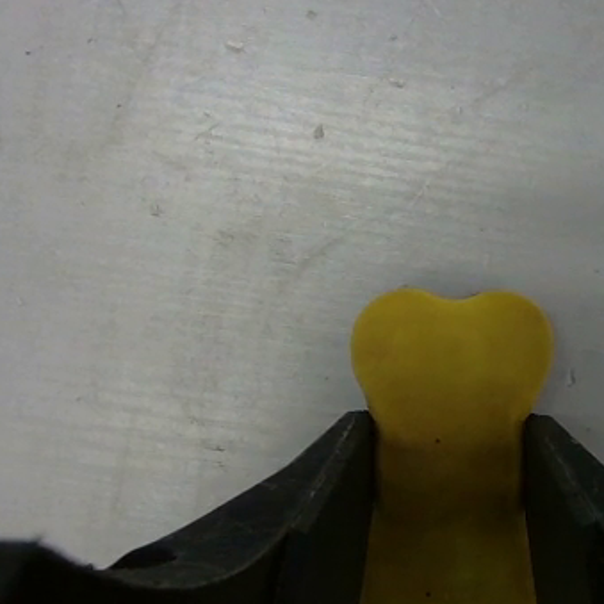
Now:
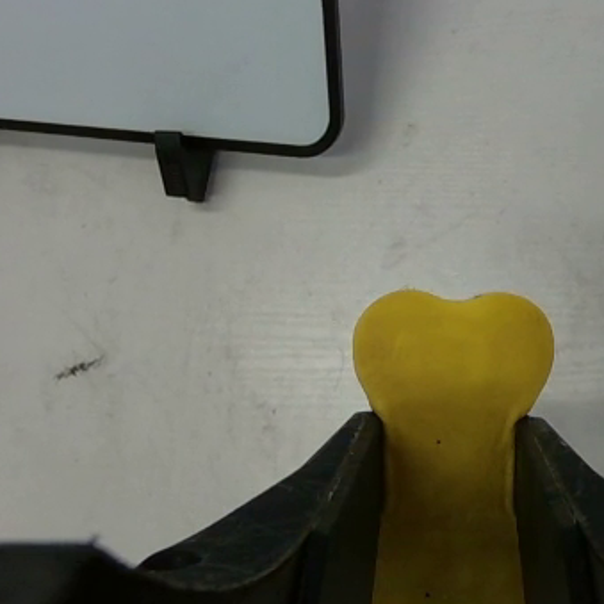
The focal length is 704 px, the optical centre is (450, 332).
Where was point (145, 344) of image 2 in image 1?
out of view
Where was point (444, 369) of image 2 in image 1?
moved
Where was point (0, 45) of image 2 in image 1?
out of view
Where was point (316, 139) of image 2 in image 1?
out of view
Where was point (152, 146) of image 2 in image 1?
out of view
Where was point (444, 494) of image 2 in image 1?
moved
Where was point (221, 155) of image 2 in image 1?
out of view
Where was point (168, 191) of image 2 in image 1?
out of view
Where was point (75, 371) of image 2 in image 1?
out of view
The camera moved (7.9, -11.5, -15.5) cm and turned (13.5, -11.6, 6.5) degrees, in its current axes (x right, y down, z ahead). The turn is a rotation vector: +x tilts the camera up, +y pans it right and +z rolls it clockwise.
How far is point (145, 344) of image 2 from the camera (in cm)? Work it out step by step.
In image 1: out of view, so can't triangulate
Depth by eye ≈ 34.4 cm
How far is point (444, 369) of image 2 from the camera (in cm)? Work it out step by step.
In image 1: it moved, so can't triangulate
Depth by eye ≈ 13.6 cm
